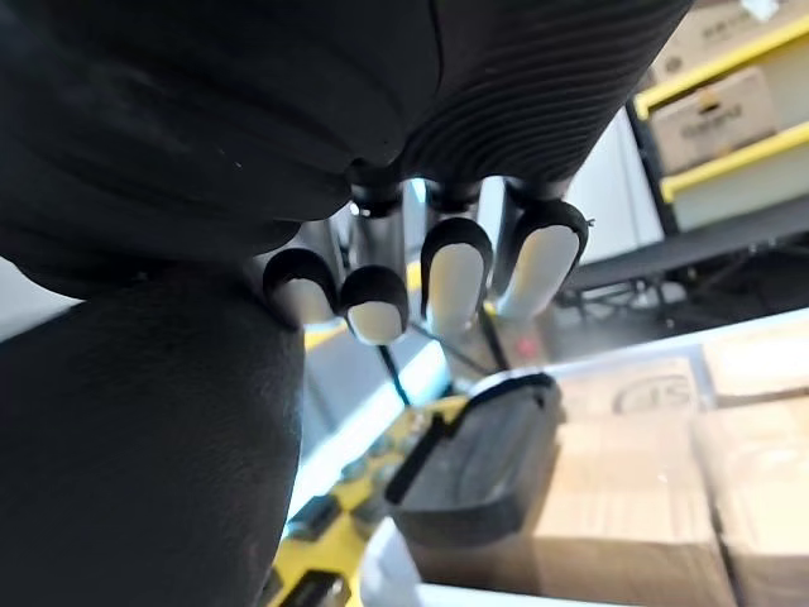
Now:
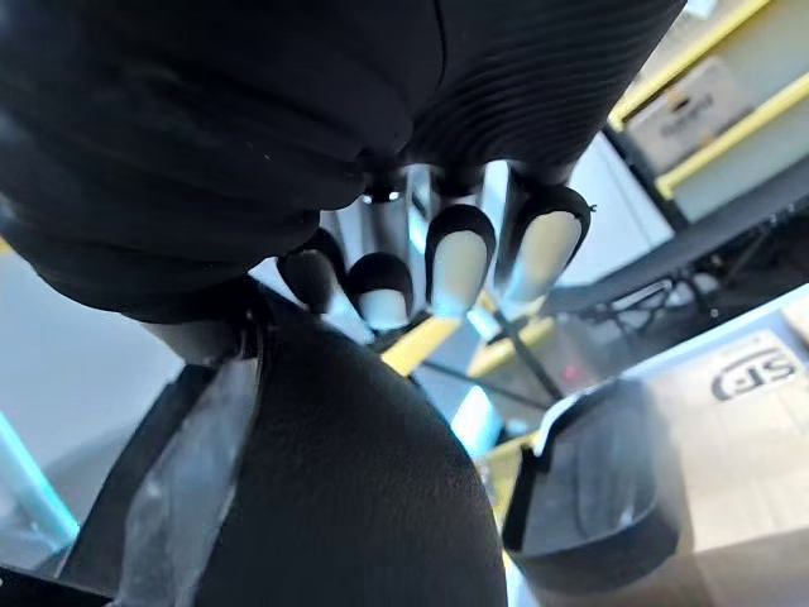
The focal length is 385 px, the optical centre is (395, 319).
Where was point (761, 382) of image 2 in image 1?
[656, 404]
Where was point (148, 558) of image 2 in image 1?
out of view
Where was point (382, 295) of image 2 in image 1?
moved
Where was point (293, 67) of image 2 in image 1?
on the gripper
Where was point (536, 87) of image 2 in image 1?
on the gripper
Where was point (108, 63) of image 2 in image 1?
on the gripper
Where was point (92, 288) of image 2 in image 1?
on the gripper
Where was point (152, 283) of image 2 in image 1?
on the gripper
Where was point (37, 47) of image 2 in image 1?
on the gripper
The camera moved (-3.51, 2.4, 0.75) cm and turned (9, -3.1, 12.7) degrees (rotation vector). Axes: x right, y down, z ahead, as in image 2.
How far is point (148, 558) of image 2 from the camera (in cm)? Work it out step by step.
Same point in image 1: out of view, so can't triangulate
Estimated depth ≈ 8.1 cm
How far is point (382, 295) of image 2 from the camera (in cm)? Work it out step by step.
Same point in image 1: it moved, so can't triangulate
Estimated depth ≈ 10.6 cm
